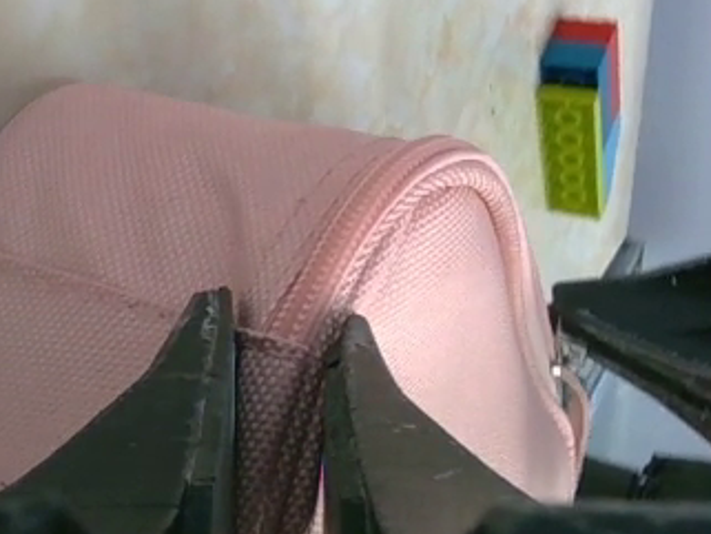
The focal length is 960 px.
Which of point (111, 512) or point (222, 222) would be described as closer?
point (111, 512)

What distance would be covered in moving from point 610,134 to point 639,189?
0.363 metres

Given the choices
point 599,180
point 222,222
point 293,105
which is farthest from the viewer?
point 599,180

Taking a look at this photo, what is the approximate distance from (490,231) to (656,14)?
0.700m

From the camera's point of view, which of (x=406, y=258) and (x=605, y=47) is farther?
(x=605, y=47)

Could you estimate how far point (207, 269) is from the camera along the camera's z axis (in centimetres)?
15.2

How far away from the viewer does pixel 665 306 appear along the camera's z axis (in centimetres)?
30.3

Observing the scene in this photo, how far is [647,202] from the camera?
0.904 metres

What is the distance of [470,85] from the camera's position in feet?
1.410

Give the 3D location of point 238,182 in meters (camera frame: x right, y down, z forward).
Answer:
(-0.020, -0.014, 0.160)

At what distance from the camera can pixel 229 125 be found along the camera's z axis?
0.578ft

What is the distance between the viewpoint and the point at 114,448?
8.9cm

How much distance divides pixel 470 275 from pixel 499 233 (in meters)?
0.012

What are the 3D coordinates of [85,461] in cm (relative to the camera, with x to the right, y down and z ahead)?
(-2.4, 1.7, 8.5)

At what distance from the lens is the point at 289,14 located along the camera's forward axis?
27.7 centimetres

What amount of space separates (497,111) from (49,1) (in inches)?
12.13

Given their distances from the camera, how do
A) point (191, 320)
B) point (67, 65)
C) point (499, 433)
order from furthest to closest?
point (499, 433)
point (67, 65)
point (191, 320)

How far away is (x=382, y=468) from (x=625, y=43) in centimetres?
66.9

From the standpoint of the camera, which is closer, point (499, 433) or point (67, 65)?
point (67, 65)

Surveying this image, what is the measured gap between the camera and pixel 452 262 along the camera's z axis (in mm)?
180

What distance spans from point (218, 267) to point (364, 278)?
0.024m

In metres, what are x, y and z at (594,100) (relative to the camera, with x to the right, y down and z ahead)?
(0.126, -0.089, 0.514)

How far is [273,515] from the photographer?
13.2cm
